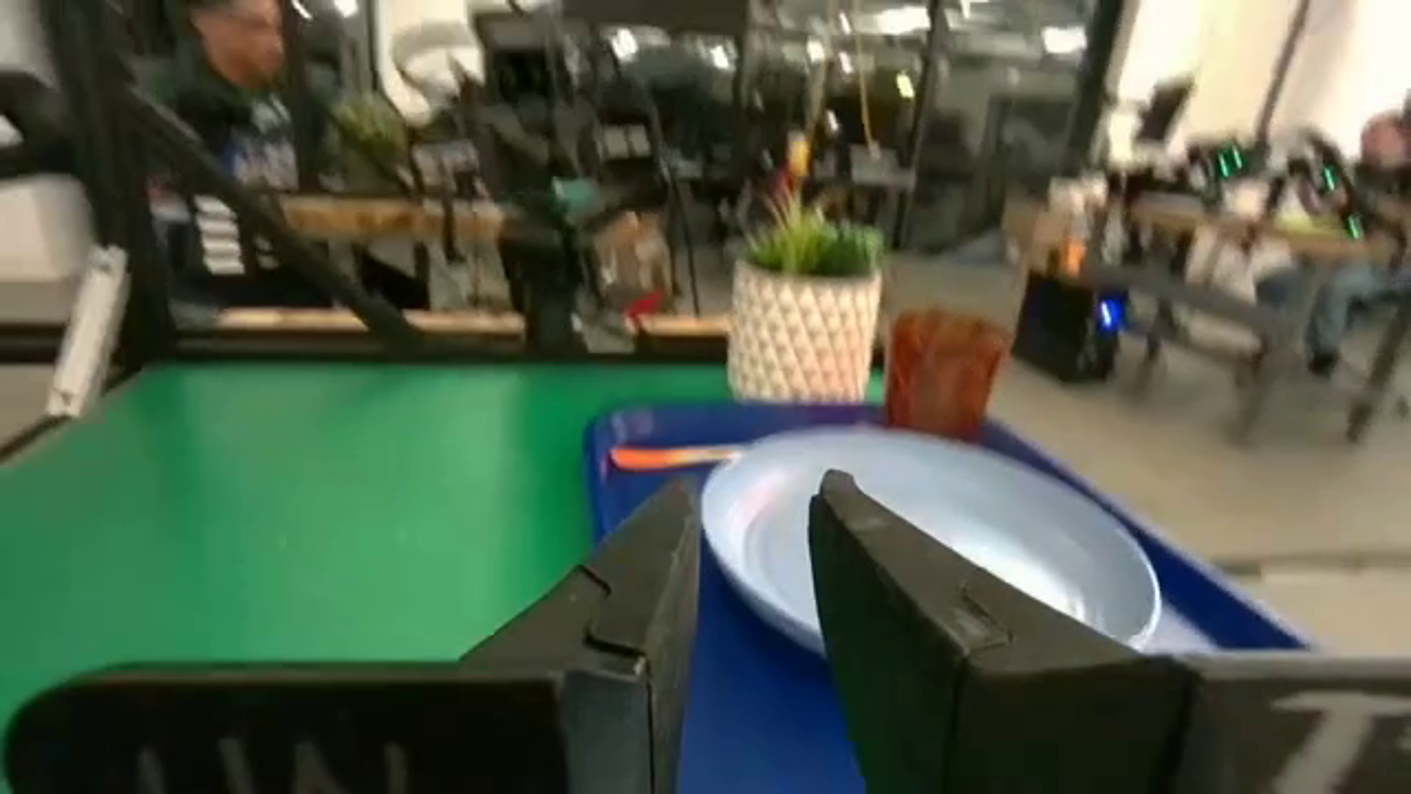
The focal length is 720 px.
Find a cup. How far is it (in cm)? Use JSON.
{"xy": [949, 349], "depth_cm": 50.2}
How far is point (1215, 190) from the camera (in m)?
3.428
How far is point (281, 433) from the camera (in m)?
0.555
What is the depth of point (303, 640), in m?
0.345
